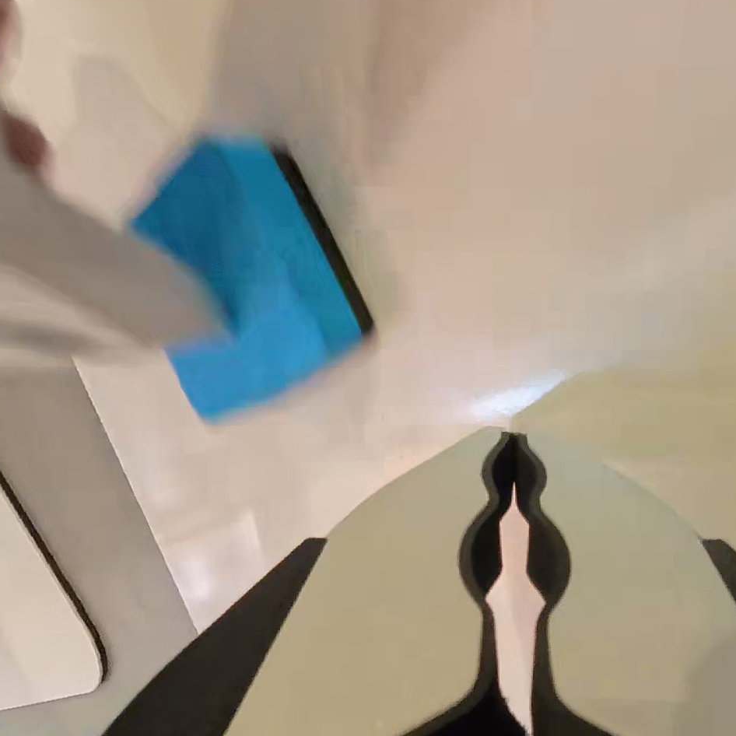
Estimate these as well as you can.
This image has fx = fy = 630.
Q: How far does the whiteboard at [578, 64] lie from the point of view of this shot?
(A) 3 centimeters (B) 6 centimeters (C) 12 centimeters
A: (C) 12 centimeters
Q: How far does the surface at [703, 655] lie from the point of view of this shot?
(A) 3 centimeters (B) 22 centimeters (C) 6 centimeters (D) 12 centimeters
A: (C) 6 centimeters
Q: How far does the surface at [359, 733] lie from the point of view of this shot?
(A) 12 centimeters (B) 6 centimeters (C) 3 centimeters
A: (B) 6 centimeters
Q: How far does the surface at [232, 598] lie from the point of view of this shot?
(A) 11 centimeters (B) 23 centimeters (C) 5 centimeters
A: (B) 23 centimeters
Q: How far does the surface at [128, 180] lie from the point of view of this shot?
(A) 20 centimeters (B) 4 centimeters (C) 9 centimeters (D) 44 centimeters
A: (A) 20 centimeters
